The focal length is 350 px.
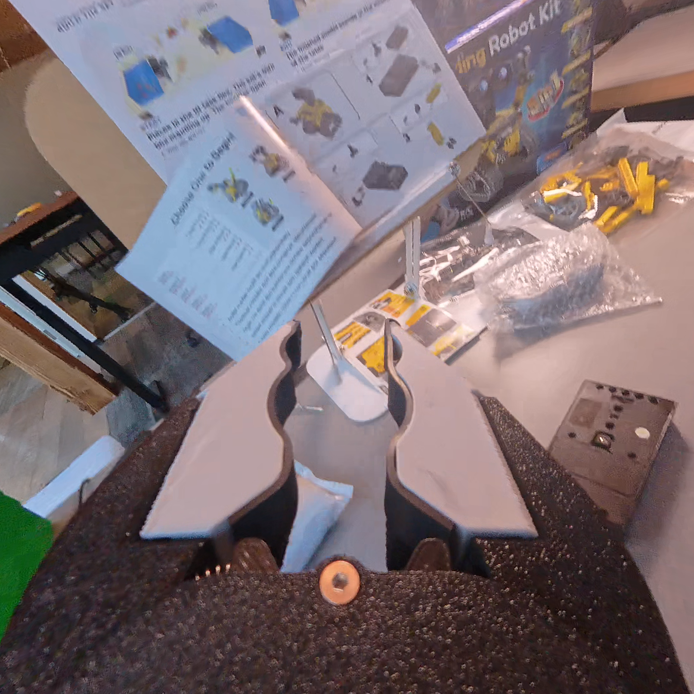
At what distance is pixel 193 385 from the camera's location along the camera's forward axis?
6.560 feet

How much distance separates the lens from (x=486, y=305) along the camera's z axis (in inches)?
15.27

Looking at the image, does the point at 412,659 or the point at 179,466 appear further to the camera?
the point at 179,466

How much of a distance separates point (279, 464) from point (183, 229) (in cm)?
21.2

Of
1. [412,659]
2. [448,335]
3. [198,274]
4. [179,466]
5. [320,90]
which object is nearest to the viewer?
[412,659]

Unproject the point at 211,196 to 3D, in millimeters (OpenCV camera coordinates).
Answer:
(-90, -98, 236)

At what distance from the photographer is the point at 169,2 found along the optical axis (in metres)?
0.272

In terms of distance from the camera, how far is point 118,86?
0.846ft

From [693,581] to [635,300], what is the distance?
0.794ft

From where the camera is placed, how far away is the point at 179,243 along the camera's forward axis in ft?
0.769

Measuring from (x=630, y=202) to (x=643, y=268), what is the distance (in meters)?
0.114

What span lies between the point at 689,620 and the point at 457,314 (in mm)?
315

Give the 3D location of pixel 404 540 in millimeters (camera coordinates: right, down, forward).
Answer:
(13, 43, 74)

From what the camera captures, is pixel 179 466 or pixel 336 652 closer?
pixel 336 652

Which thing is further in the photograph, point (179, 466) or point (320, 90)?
point (320, 90)

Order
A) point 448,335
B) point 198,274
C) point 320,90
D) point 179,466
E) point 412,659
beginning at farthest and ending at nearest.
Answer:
point 448,335 → point 320,90 → point 198,274 → point 179,466 → point 412,659

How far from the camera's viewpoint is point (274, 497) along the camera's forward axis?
0.223ft

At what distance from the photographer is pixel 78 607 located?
51mm

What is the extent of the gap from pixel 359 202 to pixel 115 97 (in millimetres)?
190

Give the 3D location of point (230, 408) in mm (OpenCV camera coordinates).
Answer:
(-31, 16, 90)

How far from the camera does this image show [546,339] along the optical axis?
350mm

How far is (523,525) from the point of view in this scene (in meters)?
0.062

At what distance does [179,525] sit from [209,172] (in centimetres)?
23.7
